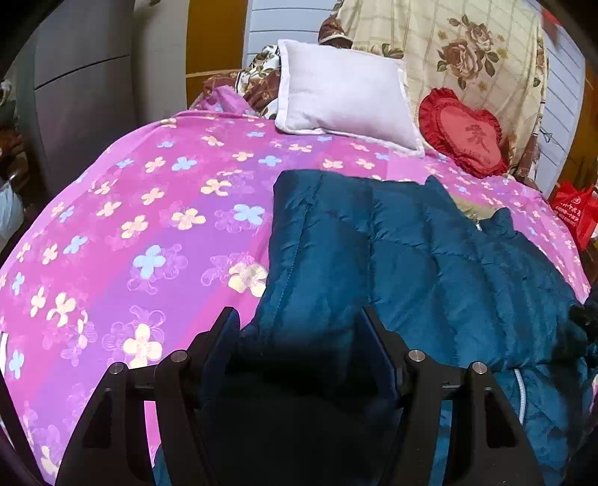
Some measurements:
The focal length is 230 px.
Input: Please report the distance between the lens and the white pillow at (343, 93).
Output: Depth: 18.7 inches.
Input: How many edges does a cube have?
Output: A cube has twelve edges.
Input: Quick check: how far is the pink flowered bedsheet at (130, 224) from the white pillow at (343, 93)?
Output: About 21.4 inches, straight-line.
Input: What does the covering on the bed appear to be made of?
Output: Woven fabric
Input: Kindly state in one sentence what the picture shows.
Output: The picture shows a robot's or hand-held gripper's jaws near a teal quilted jacket spread on a flowered bed.
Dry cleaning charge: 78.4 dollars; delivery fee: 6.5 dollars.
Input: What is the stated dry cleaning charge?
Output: 78.4 dollars
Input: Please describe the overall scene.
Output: A teal quilted jacket lies on a bed covered with a pink and purple flowered sheet. A white pillow and a red heart-shaped cushion rest towards the far end, near a cream cloth with a rose pattern. Two dark gripper jaws extend into view from the bottom.
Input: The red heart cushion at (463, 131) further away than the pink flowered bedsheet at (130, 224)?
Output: Yes.
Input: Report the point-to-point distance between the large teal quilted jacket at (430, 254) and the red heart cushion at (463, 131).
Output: ~31.0 inches
